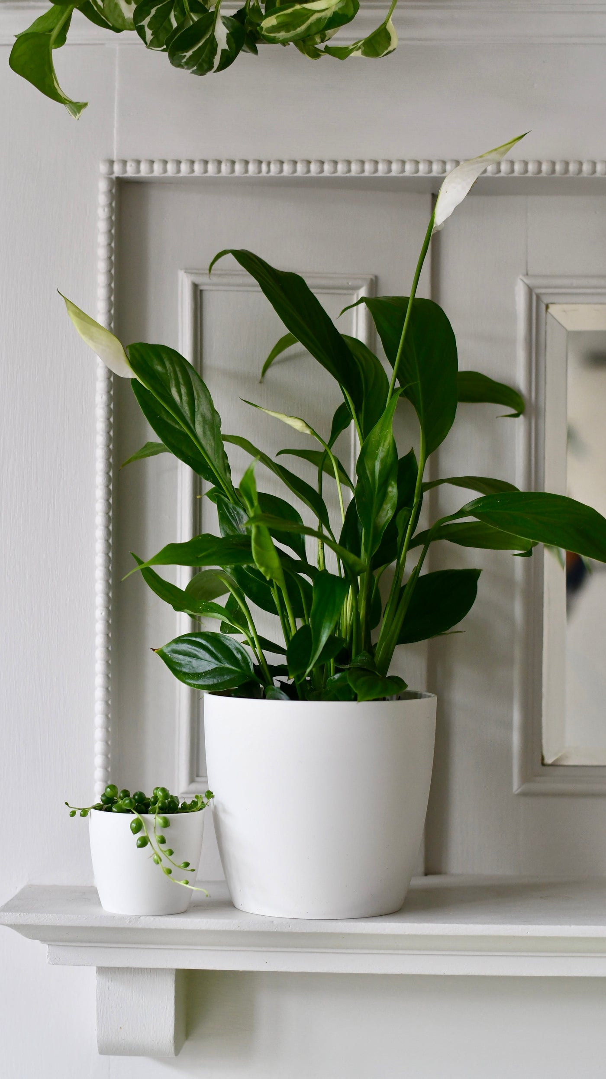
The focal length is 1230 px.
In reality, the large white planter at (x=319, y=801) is 164 millimetres wide.
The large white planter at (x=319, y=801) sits 851 millimetres from the camera.
